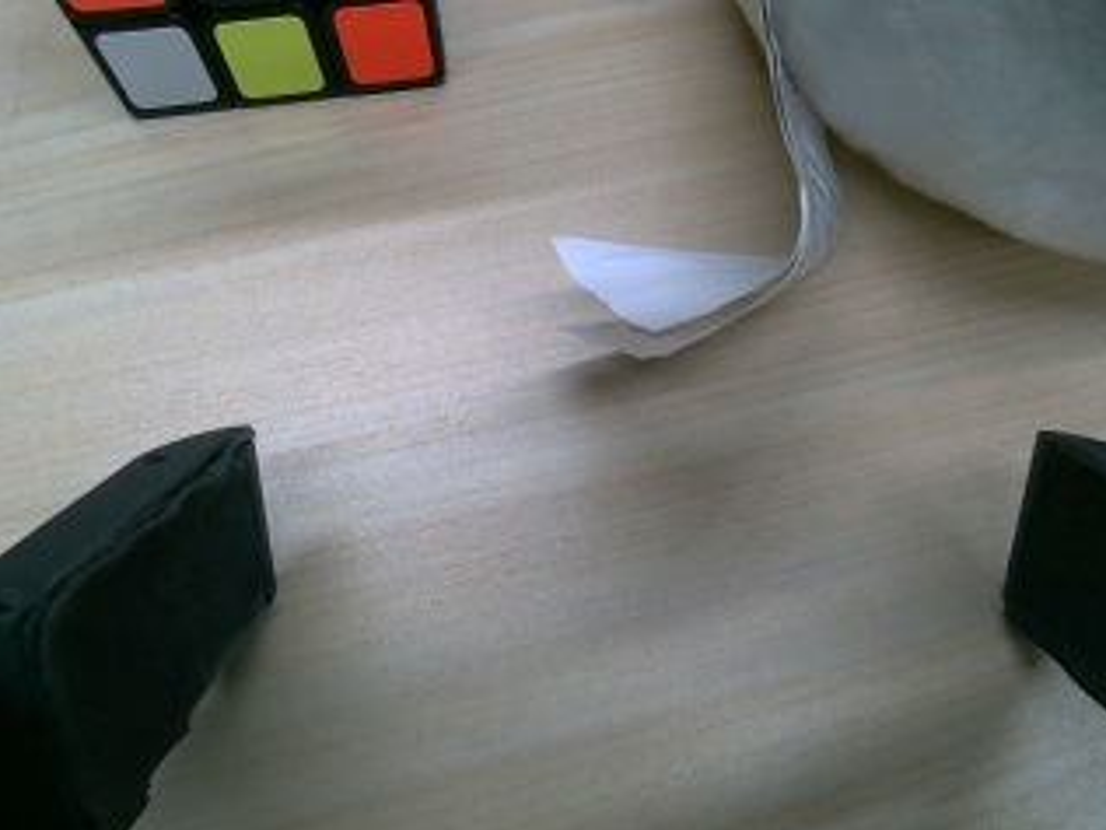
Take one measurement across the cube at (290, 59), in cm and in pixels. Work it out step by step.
Actual size ≈ 5.5 cm
Edges: (92, 59), (439, 59)
Size in the image = 439 - 92 = 347 px
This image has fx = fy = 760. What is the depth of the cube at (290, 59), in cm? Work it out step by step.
Distance from the camera = focal length × actual size / size in the image = 760 × 5.5 / 347 = 12.0 cm
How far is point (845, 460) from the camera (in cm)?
10.5
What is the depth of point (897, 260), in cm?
12.0
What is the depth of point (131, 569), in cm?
6.2
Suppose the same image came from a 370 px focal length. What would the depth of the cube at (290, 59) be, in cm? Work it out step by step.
Distance from the camera = focal length × actual size / size in the image = 370 × 5.5 / 347 = 5.9 cm
